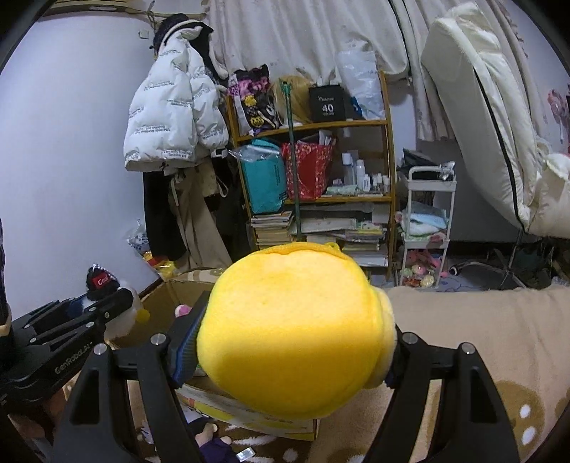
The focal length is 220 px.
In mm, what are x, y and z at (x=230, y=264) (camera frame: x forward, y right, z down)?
(1110, -279, 142)

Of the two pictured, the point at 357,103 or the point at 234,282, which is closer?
the point at 234,282

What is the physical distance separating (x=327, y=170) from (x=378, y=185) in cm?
24.1

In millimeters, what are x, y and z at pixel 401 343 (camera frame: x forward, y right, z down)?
(71, 47, 42)

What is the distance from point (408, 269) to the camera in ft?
2.901

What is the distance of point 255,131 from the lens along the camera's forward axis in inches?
35.06

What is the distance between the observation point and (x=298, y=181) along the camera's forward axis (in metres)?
0.917

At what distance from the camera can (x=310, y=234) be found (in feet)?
3.405

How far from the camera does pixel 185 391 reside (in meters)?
0.148

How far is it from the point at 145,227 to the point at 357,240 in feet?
3.554

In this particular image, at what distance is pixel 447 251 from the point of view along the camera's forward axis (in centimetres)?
104.7

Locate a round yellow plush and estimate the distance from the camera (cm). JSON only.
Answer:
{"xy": [292, 331], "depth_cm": 6.9}

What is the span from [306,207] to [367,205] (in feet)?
0.937

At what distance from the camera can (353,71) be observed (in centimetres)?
67.6

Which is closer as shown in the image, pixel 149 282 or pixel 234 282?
pixel 234 282

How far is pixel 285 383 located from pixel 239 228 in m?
1.128

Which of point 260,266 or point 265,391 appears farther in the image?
point 260,266

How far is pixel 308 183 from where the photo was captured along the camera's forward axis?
916 mm
